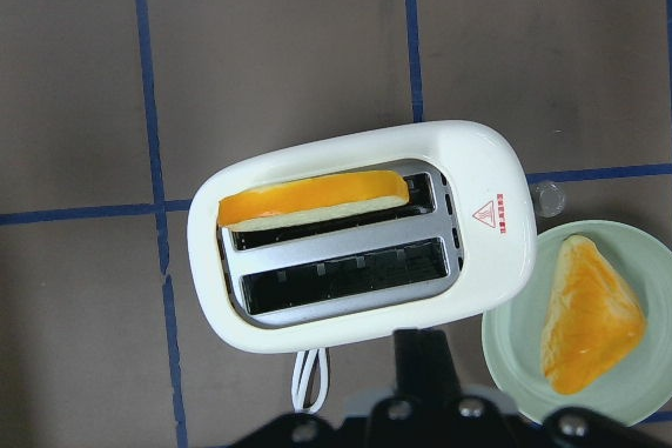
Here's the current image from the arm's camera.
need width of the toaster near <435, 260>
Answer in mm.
about 128 mm
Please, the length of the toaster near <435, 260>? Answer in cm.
about 21.7 cm
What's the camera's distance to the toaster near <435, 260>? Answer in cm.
about 35.9 cm
